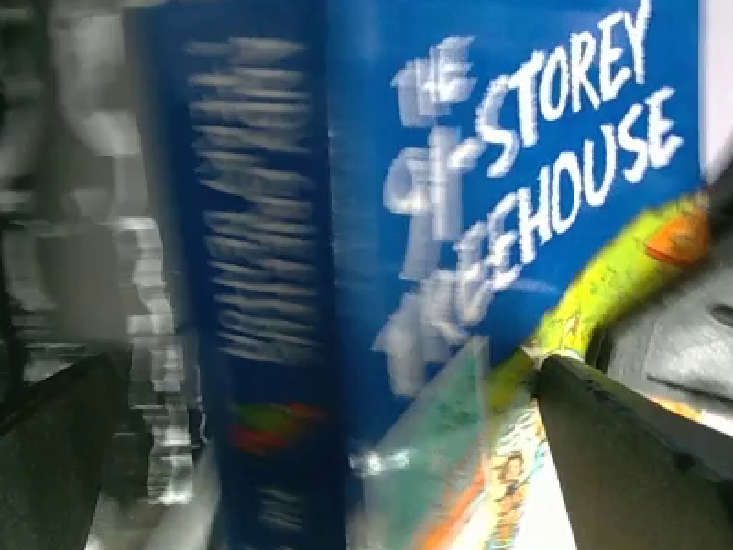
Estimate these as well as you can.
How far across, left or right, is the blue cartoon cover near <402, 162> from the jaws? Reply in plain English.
Laterally, the blue cartoon cover near <402, 162> lies away from the gripper tips by 10 millimetres right.
